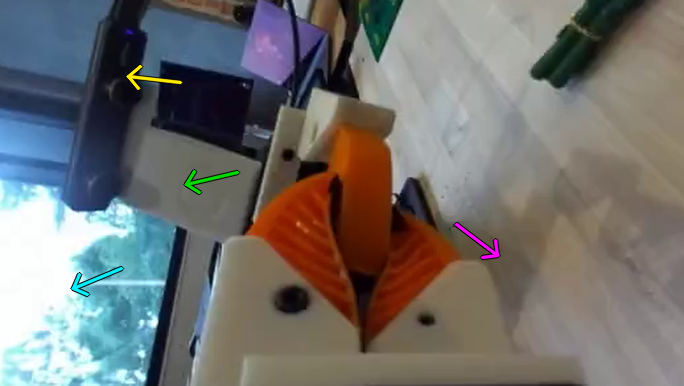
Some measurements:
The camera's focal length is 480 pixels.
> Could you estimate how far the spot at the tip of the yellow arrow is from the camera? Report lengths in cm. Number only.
31.8
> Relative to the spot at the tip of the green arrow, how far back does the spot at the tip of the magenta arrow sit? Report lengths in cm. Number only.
5.5
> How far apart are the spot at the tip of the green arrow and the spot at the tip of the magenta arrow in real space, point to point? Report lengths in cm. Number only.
23.8
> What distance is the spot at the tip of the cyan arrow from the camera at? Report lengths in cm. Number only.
312.4
